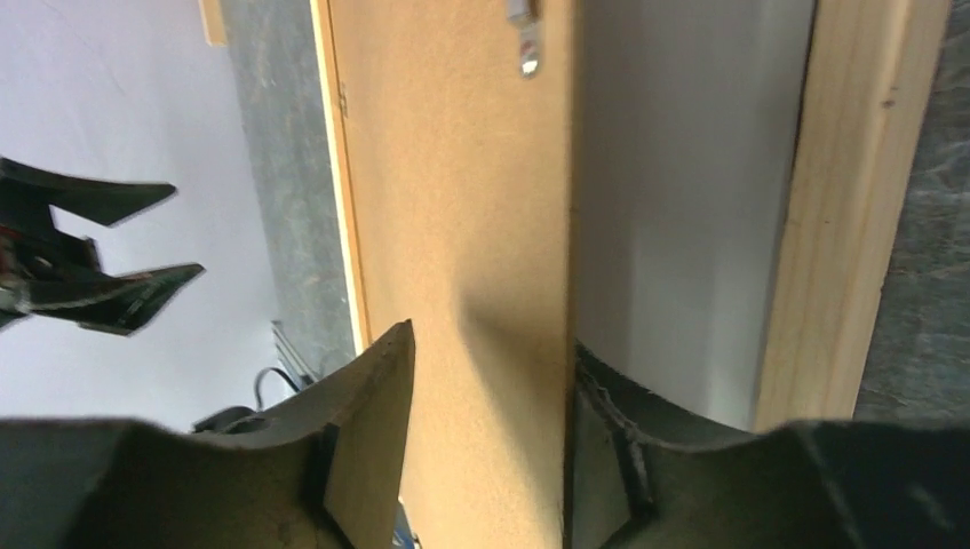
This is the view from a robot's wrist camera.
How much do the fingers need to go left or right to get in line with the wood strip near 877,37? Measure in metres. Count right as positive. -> 0.085
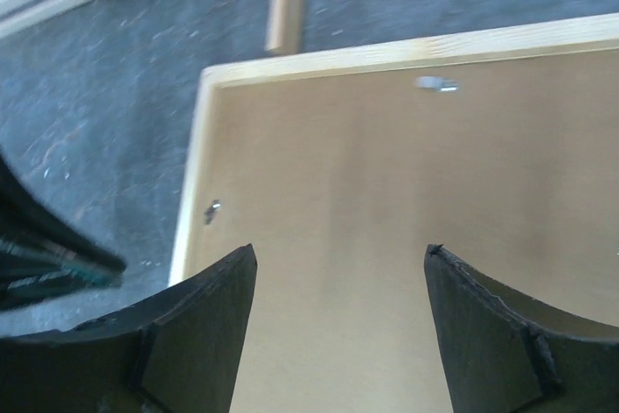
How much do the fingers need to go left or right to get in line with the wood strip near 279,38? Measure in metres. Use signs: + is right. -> -0.046
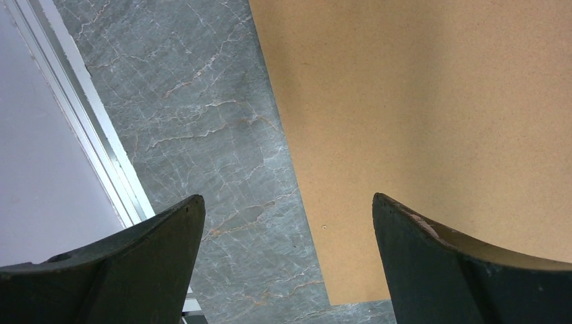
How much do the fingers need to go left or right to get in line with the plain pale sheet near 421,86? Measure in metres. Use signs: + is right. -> 0.099
